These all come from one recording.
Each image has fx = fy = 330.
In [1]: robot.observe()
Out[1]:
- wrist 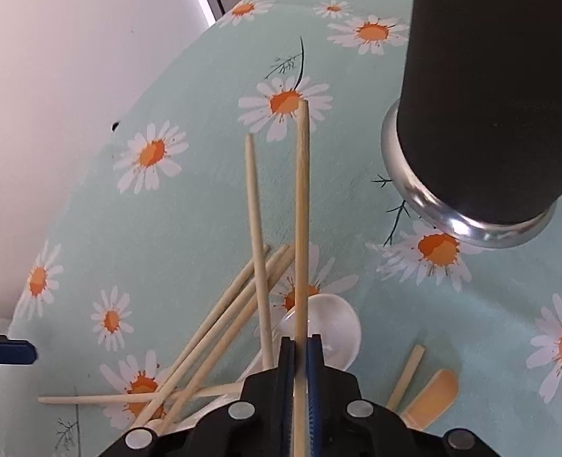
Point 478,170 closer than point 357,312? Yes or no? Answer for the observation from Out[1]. Yes
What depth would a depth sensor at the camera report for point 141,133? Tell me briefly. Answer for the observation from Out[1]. Roughly 23.0 cm.
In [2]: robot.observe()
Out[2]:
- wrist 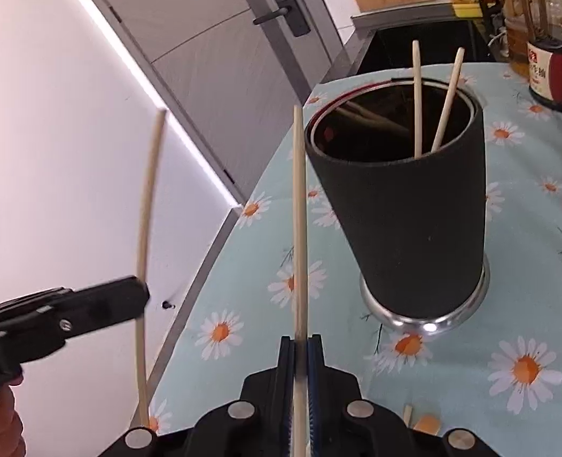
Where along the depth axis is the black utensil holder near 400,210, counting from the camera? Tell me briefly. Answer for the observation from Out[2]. 16.1 cm or so.
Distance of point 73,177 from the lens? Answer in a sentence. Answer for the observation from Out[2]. That's 119.3 cm.
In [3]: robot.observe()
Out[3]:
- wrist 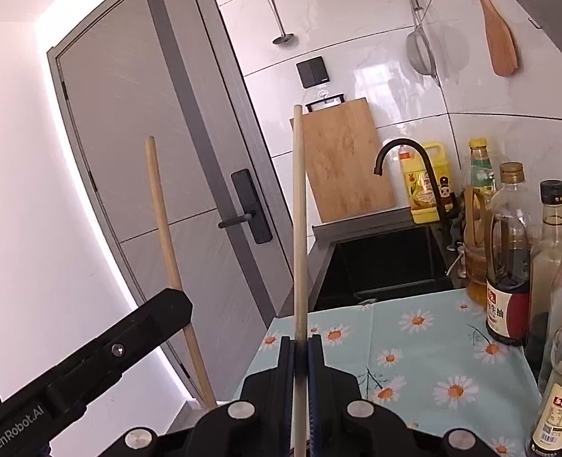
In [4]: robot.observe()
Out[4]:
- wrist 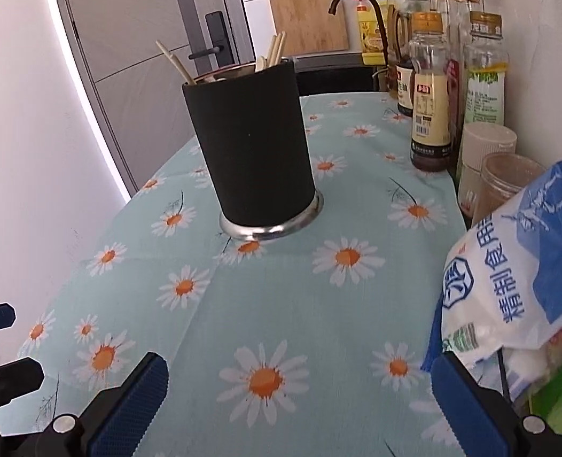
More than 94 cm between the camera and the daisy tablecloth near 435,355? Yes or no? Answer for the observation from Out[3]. No
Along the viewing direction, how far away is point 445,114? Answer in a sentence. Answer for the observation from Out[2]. That's 17.5 cm.
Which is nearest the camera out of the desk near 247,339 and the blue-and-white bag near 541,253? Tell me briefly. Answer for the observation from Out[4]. Going with the blue-and-white bag.
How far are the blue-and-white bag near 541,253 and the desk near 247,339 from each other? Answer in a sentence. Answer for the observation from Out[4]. I get 21.4 cm.
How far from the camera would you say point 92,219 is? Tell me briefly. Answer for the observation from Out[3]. Estimated at 142.8 cm.
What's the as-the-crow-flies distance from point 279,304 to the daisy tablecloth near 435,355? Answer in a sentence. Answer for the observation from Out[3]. That's roughly 93.3 cm.
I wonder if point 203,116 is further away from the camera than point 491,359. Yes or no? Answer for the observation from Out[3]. Yes
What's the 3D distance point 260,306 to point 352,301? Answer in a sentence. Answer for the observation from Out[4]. It comes to 7.5 cm.
